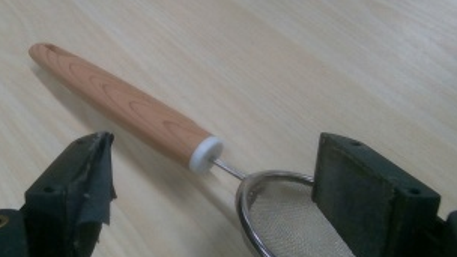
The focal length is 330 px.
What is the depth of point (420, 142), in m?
0.159
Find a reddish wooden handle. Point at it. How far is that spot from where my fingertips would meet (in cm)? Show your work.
Where the fingertips would meet: pixel (208, 155), depth ≈ 11.2 cm
Reddish wooden handle: pixel (124, 104), depth ≈ 14.3 cm
Forward = object depth - fingertip depth = 14.3 - 11.2 = 3.1 cm
Right of the fingertips ≈ -3.4 cm
Down from the fingertips ≈ -2.0 cm
Total distance = √(forward² + right² + down²) = √(3.1² + (-3.4)² + (-2.0)²) = 5.0 cm
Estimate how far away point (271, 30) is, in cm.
20.0
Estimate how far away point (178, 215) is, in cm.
14.4
